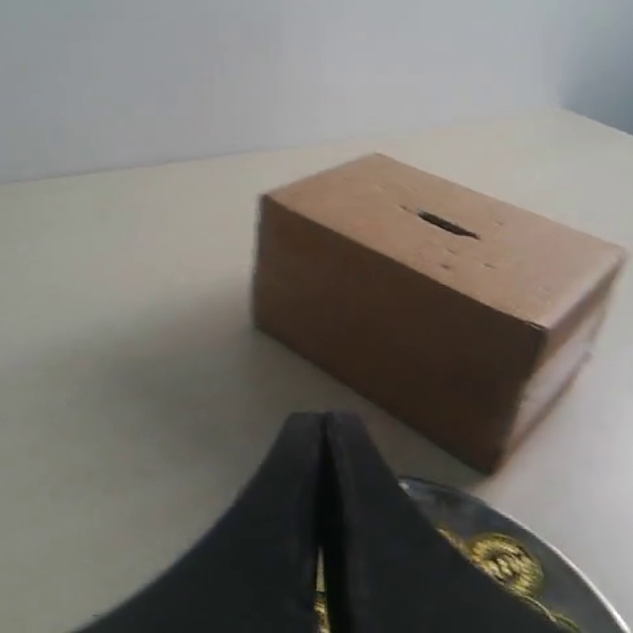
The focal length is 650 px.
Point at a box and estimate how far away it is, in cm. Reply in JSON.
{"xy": [449, 302], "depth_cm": 34.9}
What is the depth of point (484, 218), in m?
0.427
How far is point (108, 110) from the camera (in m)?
0.637
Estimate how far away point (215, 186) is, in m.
0.668
